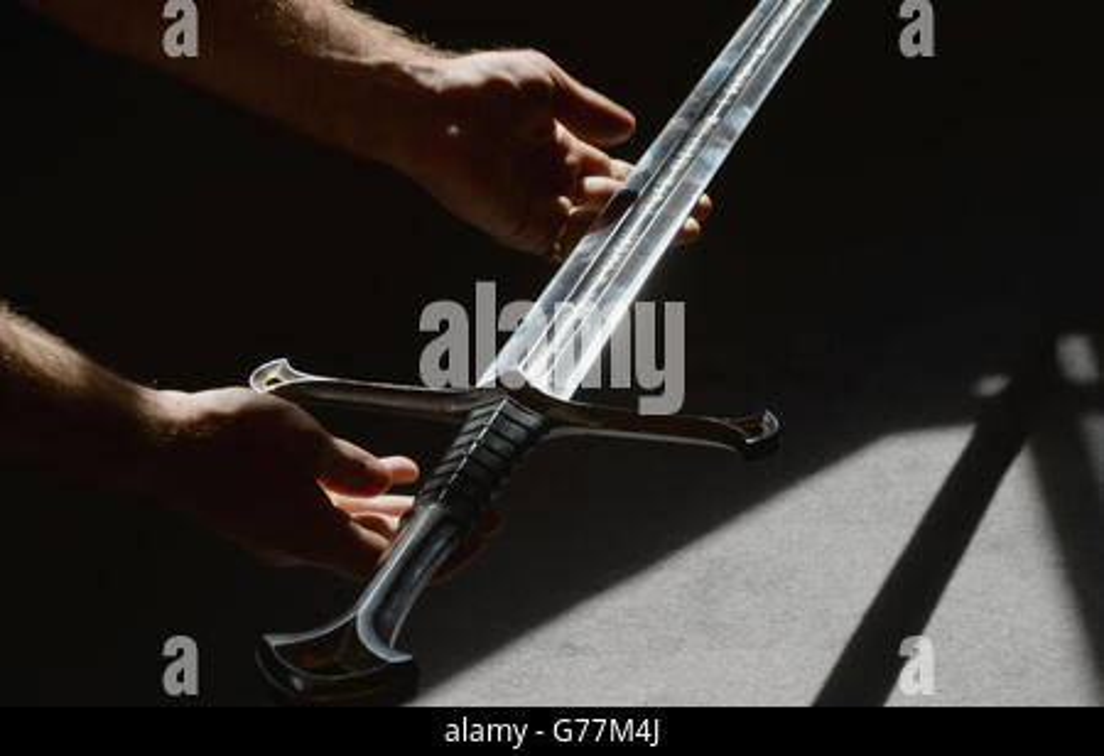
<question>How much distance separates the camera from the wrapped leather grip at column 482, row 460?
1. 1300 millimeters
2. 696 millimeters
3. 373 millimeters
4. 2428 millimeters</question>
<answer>1</answer>
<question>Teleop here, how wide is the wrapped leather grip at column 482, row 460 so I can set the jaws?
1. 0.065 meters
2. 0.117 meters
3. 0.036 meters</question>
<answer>3</answer>
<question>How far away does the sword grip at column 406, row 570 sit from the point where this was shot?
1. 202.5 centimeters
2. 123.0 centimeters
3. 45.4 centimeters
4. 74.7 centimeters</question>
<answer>2</answer>
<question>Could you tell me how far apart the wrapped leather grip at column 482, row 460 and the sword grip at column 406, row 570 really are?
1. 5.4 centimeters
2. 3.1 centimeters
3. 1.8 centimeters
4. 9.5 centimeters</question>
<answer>4</answer>
